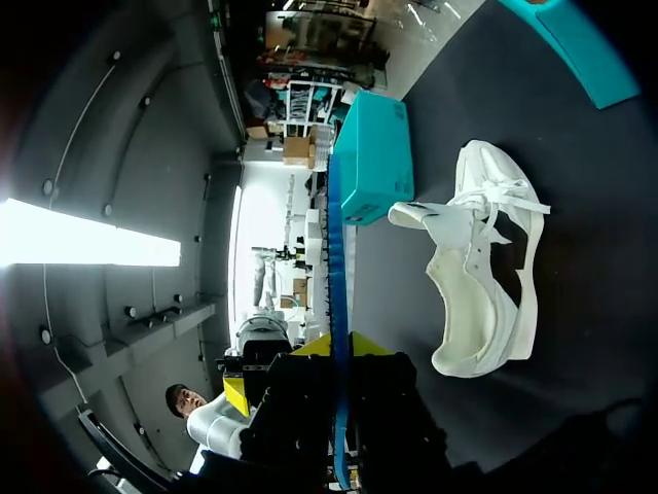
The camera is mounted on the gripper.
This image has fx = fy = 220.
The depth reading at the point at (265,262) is 1.73 m.
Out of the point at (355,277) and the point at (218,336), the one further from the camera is the point at (218,336).
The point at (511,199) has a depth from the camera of 0.16 m.
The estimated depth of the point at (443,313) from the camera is 0.34 m.
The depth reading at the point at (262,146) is 4.46 m.
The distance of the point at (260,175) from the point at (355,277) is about 4.44 m.
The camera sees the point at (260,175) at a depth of 4.45 m.
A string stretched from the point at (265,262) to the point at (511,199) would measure 1.77 m.
